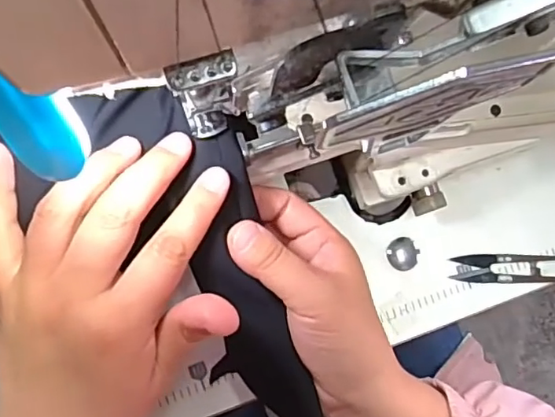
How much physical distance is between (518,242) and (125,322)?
0.298 m

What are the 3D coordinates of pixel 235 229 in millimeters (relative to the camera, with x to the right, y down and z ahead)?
(-20, 11, 280)

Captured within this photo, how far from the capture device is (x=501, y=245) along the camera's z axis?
41.0 cm

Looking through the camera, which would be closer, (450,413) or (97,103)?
(97,103)

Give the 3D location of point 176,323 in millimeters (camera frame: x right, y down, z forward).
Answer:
(-44, 51, 250)

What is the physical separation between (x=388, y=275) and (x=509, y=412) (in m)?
0.126

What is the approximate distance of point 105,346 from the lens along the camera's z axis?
238mm

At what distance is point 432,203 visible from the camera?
0.366 metres

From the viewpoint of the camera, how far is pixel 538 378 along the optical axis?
123.2cm

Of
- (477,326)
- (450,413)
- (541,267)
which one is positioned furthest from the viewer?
(477,326)

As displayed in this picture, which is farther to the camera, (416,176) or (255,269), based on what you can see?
(416,176)

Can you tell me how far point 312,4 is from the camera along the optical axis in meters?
0.125

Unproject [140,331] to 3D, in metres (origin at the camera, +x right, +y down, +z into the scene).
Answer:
(-0.058, 0.053, 0.246)

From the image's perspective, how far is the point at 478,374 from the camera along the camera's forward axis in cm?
53.1

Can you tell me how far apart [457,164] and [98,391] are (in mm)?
229

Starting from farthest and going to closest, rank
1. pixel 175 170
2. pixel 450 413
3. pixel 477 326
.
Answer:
pixel 477 326 > pixel 450 413 > pixel 175 170

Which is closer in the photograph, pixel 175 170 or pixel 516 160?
pixel 175 170

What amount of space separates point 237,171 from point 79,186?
0.237 ft

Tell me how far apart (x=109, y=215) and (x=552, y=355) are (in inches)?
49.35

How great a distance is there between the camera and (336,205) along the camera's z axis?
406 millimetres

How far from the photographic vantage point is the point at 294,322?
0.921ft

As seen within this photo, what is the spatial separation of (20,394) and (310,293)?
138 millimetres

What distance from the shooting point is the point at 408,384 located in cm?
29.6
